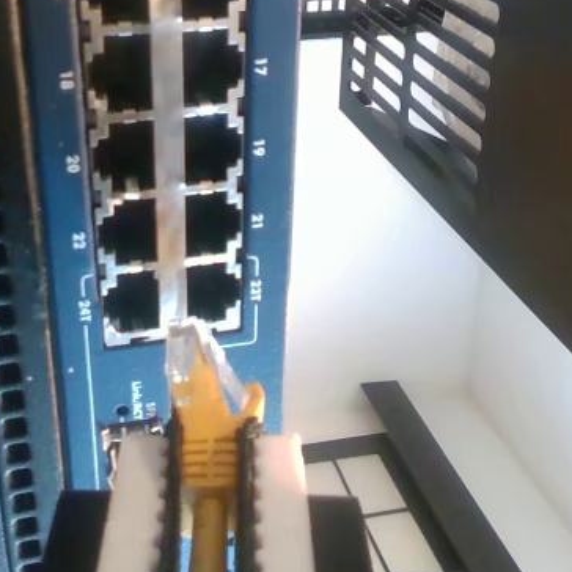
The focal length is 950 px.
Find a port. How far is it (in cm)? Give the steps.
Pixel: (129, 228)
Opposite edges: (126, 201), (126, 263)
Size in the image = 263 − 201 = 62 px
True size ≈ 1.1 cm
Depth = focal length × true size / size in the image = 950 × 1.1 / 62 = 16.9 cm
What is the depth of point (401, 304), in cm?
487.3
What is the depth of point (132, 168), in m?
0.160
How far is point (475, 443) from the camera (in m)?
4.914
